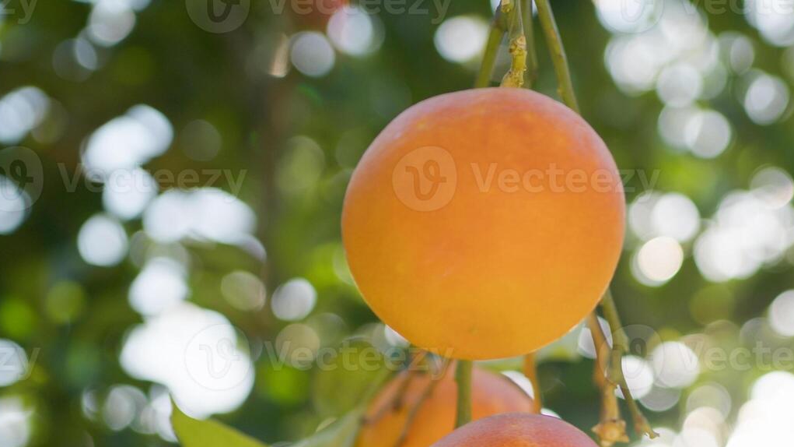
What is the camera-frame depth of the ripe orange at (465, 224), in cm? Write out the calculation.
Opposite edges: (340, 224), (625, 224)
Physical span across the view ≈ 7.1 cm
Span in the image = 625 - 340 = 285 px
Focal length ≈ 3220 px
Distance from the camera = focal length · physical span / span in the image = 3220 · 7.1 / 285 = 80.2 cm
